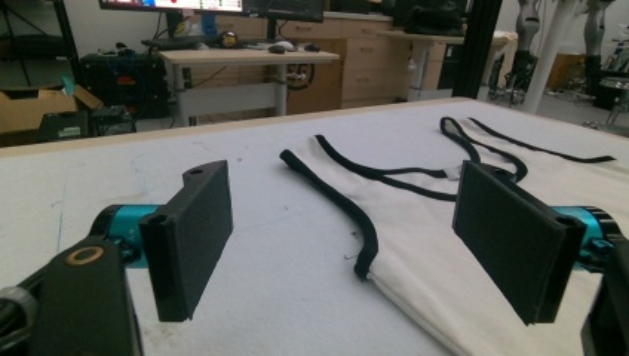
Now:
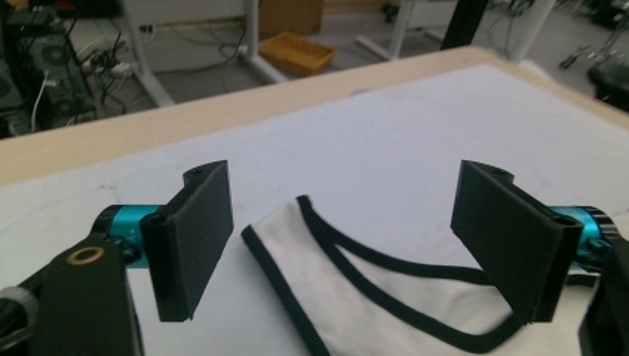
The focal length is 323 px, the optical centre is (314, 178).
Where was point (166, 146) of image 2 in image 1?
[231, 129]
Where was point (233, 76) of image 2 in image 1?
hidden
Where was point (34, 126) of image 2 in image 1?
hidden
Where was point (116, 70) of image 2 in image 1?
hidden
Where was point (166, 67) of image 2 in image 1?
hidden
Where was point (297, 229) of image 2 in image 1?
[323, 161]
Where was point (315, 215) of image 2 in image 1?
[335, 155]
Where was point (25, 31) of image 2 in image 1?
[104, 121]
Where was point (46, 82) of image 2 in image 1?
hidden
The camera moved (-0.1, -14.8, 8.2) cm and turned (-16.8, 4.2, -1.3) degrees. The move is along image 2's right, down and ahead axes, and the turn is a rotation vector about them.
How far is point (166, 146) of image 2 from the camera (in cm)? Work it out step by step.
Same point in image 1: (231, 129)
Lens distortion: small
With the camera's turn undone = (231, 129) rotated by (16.8, -4.2, 1.3) degrees = (198, 19)
Parallax in y = 19 − 146 = -127 px
Pixels from centre = 19 − 178 = -159 px
Depth = (focal length × move down − pixels from centre × move ahead) ÷ parallax = (323 × (-14.8) − (-159) × 8.2) ÷ (-127) = (-4780.4 − (-1303.8)) ÷ (-127) = -3476.6 ÷ (-127) = 27.4 cm
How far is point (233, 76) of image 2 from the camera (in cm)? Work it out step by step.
Same point in image 1: hidden, so can't triangulate
Estimated depth ≈ 170.7 cm
